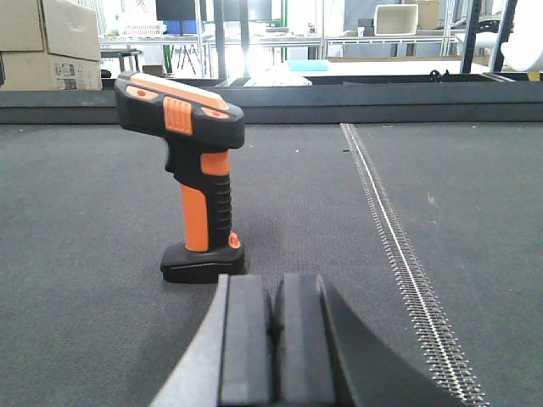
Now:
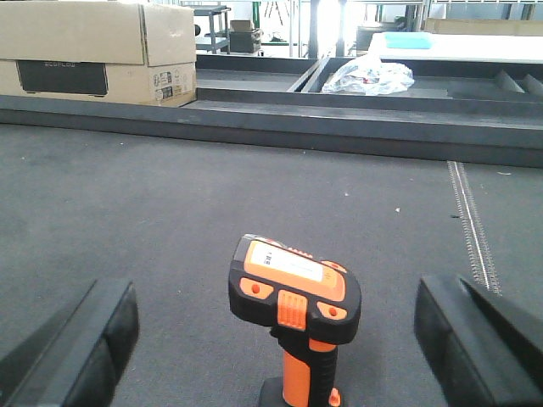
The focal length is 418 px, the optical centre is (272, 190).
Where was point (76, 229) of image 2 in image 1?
out of view
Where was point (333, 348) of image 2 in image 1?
[225, 171]
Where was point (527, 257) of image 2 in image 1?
[405, 167]
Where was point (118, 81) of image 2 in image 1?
[15, 70]
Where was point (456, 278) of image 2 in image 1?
on the gripper
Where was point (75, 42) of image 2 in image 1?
out of view
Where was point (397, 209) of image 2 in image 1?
[297, 151]
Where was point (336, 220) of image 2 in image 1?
[241, 160]
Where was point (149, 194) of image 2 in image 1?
[50, 159]
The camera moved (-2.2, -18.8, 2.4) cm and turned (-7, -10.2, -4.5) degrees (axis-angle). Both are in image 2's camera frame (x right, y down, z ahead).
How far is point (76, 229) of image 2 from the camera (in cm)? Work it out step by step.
In image 1: out of view, so can't triangulate
Depth ~ 69.3 cm
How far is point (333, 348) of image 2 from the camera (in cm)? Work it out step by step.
In image 1: (225, 171)
Lens distortion: small
Corrected for the turn = (225, 171) rotated by (7, 10.2, 4.5) degrees = (303, 119)
Parallax in y = 119 - 348 = -229 px
Pixels from centre = 119 - 190 = -71 px
Depth = (focal length * move down - pixels from centre * move ahead) / parallax = (418 * (-18.8) - (-71) * 2.4) / (-229) = (-7858.4 - (-170.4)) / (-229) = -7688 / (-229) = 33.6 cm
